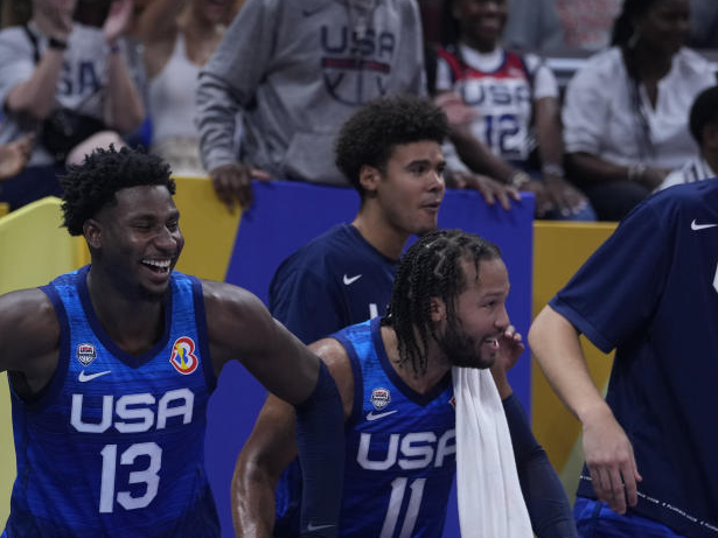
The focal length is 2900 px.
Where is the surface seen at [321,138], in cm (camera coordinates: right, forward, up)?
(-14, 1110, 50)

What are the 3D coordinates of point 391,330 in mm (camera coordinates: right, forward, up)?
(87, 7683, -164)

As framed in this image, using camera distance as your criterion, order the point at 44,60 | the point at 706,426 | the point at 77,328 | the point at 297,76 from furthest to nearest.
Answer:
1. the point at 44,60
2. the point at 297,76
3. the point at 706,426
4. the point at 77,328

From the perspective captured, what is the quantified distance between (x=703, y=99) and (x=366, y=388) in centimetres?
517

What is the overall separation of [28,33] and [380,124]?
487cm

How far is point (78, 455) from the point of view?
6.95 m

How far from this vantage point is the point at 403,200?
9.19 meters

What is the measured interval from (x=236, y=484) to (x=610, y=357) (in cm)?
410

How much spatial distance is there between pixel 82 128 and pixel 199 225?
122 inches

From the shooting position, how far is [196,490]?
739 cm

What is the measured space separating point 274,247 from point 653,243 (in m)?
2.93

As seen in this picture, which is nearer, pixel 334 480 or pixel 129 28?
pixel 334 480

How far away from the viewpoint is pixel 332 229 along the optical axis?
30.4 feet

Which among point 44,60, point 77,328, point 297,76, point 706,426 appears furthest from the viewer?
point 44,60

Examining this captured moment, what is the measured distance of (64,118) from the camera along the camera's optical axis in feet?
44.6

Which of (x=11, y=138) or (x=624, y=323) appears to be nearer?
(x=624, y=323)

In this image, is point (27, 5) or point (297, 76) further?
point (27, 5)

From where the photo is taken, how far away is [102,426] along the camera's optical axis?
6.83m

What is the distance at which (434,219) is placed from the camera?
917cm

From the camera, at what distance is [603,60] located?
45.7 ft

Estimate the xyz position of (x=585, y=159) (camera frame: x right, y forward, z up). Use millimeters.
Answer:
(1048, 13440, 508)

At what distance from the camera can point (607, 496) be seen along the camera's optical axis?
7.47 m

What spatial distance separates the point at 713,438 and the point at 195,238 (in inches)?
125
